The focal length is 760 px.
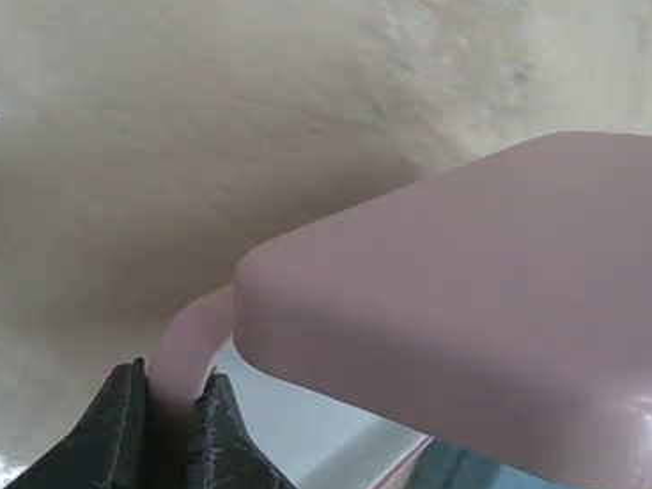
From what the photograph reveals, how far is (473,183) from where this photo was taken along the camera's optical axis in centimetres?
18.4

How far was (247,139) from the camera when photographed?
22.3cm

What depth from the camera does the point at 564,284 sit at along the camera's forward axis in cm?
12.6

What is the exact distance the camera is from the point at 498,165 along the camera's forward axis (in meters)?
0.201

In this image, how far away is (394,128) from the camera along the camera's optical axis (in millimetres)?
262

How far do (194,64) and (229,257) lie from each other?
0.190 feet

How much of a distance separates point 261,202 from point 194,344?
110mm

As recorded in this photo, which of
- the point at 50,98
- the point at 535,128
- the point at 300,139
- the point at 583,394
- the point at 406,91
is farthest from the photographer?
the point at 535,128

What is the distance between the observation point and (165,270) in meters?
0.215

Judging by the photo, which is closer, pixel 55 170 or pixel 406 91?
pixel 55 170

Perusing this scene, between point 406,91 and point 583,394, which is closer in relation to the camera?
point 583,394

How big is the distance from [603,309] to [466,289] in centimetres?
1.9

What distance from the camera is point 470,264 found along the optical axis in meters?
0.132

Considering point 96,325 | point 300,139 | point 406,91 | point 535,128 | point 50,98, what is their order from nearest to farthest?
point 50,98
point 96,325
point 300,139
point 406,91
point 535,128

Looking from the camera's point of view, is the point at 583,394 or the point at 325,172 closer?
the point at 583,394

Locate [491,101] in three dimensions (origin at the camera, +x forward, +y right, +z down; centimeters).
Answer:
(29.3, 5.9, -5.2)

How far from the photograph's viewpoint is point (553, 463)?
0.328 ft

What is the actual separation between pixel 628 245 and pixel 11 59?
0.139 meters

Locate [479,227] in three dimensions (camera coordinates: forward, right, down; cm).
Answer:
(15.2, 2.9, -0.3)

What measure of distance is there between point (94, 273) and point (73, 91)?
0.049 m

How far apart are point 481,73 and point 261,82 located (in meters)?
0.097

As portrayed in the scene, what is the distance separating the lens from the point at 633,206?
0.169 m

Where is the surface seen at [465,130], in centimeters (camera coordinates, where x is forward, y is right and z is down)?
(28.6, 4.9, -4.1)
